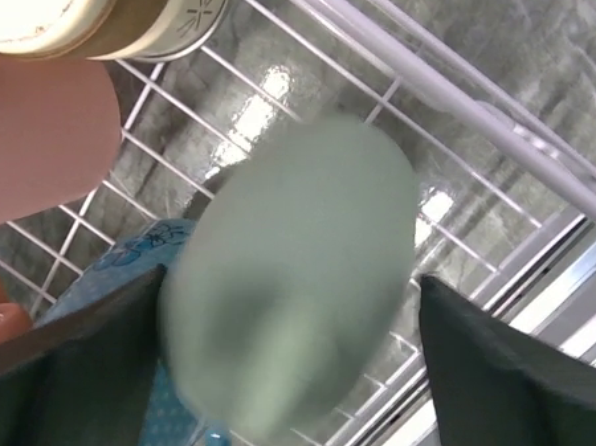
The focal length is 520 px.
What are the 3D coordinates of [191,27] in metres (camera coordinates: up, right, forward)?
(0.071, -0.038, 0.187)

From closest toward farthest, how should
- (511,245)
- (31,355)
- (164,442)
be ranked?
1. (31,355)
2. (164,442)
3. (511,245)

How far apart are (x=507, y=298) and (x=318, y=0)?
21.0cm

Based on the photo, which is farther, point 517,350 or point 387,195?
point 387,195

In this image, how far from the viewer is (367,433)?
12.37 inches

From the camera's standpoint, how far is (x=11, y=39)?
0.440 feet

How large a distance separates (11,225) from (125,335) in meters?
0.24

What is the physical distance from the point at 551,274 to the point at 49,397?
241 millimetres

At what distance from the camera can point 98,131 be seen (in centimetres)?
21.6

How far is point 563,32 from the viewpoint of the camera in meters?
0.22

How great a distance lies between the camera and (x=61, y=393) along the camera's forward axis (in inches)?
3.44

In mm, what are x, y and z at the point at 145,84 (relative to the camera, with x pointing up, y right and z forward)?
(71, -78, 268)

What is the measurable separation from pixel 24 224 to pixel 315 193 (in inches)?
9.83

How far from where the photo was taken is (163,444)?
16.5cm

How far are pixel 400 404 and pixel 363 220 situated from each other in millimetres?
209

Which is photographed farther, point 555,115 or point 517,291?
point 517,291

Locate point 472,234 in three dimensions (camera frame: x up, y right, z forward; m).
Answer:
(-0.006, 0.088, 0.258)

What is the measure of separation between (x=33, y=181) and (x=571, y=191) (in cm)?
17.6

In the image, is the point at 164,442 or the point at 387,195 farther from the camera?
the point at 164,442

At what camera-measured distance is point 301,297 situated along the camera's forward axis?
11.3 centimetres

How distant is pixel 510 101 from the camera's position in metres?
0.22

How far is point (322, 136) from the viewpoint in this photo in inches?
6.04

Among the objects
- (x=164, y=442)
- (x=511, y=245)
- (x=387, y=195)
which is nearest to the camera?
(x=387, y=195)
